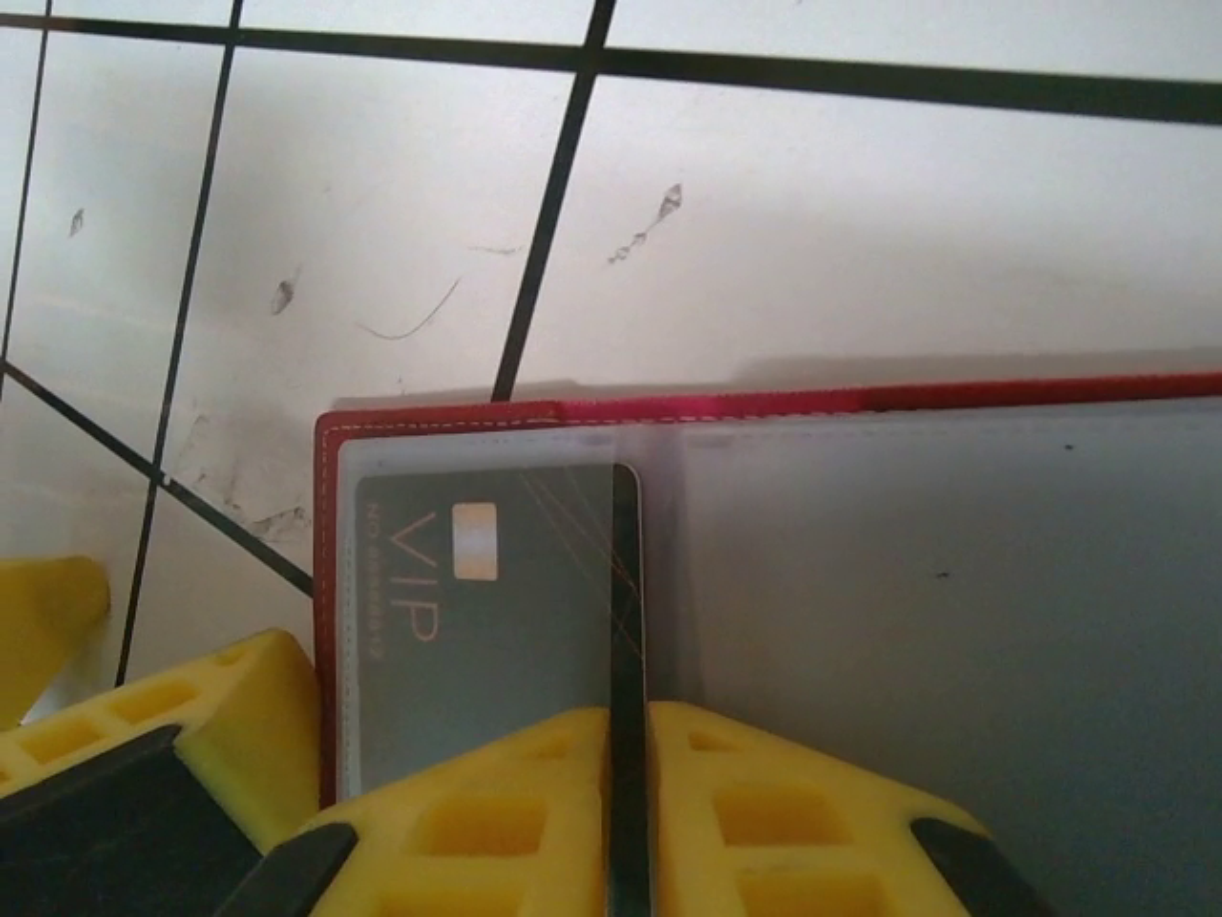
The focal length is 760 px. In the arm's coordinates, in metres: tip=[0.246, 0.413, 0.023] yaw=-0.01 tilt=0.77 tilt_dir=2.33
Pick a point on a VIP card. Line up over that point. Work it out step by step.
VIP card: at (478, 631)
Spot straight below the gripper: (668, 725)
Offset right in the image ≈ -0.026 m
Offset up in the image ≈ 0.012 m
Image right, in the arm's axes = (cos(yaw), sin(yaw)) = (cos(-0.01), sin(-0.01)) = (1.000, -0.010)
Image up, in the arm's axes = (-sin(yaw), cos(yaw)) = (0.010, 1.000)
Move = offset right × image right + offset up × image up = -0.026 × (1.000, -0.010) + 0.012 × (0.010, 1.000) = (-0.026, 0.012) m
Goal = tip + move = (0.246, 0.413) + (-0.026, 0.012) = (0.220, 0.425) m
Distance to move = √((-0.026)² + 0.012²) = 0.029 m
Lined up already (within 0.02 m)? 0.029 ≥ 0.02, so no
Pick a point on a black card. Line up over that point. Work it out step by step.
Black card: at (625, 574)
Spot straight below the gripper: (668, 725)
Offset right in the image ≈ -0.001 m
Offset up in the image ≈ 0.020 m
Image right, in the arm's axes = (cos(yaw), sin(yaw)) = (cos(-0.01), sin(-0.01)) = (1.000, -0.010)
Image up, in the arm's axes = (-sin(yaw), cos(yaw)) = (0.010, 1.000)
Move = offset right × image right + offset up × image up = -0.001 × (1.000, -0.010) + 0.020 × (0.010, 1.000) = (-0.001, 0.020) m
Goal = tip + move = (0.246, 0.413) + (-0.001, 0.020) = (0.245, 0.433) m
Distance to move = √((-0.001)² + 0.020²) = 0.02002 m
Lined up already (within 0.02 m)? 0.02002 ≥ 0.02, so no
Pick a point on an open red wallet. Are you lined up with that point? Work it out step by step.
Open red wallet: at (917, 574)
Spot straight below the gripper: (668, 725)
Offset right in the image ≈ 0.034 m
Offset up in the image ≈ 0.020 m
Image right, in the arm's axes = (cos(yaw), sin(yaw)) = (cos(-0.01), sin(-0.01)) = (1.000, -0.010)
Image up, in the arm's axes = (-sin(yaw), cos(yaw)) = (0.010, 1.000)
Move = offset right × image right + offset up × image up = 0.034 × (1.000, -0.010) + 0.020 × (0.010, 1.000) = (0.034, 0.020) m
Goal = tip + move = (0.246, 0.413) + (0.034, 0.020) = (0.280, 0.433) m
Distance to move = √(0.034² + 0.020²) = 0.039 m
Lined up (within 0.02 m)? 0.039 ≥ 0.02, so no
